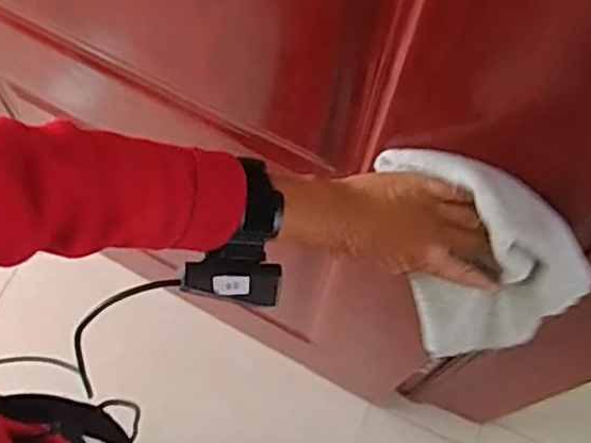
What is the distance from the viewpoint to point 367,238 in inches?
19.89

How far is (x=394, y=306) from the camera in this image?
3.483 feet

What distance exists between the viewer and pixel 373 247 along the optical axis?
50.7 cm

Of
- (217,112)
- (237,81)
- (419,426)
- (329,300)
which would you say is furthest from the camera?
(419,426)

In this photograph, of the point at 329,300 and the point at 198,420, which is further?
the point at 198,420

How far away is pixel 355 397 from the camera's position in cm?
139.2

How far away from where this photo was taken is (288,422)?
1.402 metres

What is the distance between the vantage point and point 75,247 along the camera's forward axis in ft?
1.325

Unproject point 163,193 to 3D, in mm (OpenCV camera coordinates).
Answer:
(-82, -18, 427)

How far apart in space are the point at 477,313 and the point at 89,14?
428 millimetres

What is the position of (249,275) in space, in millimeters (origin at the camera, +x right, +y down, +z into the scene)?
(-31, 37, 474)

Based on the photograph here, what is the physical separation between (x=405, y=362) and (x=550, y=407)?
53.1 centimetres

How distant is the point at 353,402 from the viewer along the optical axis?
54.69 inches

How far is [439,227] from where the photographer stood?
507 mm

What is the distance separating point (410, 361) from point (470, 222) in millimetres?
673

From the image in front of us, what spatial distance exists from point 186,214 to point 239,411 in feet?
3.541

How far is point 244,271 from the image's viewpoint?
0.473m

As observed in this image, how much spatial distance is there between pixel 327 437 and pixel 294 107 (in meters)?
0.959

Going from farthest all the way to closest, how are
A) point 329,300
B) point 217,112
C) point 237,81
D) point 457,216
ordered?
point 329,300 > point 217,112 > point 237,81 > point 457,216

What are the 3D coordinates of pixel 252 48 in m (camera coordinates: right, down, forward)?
(-0.032, -0.130, 0.520)

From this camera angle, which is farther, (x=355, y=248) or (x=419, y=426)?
(x=419, y=426)

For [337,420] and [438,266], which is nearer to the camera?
[438,266]

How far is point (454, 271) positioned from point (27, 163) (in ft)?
1.062
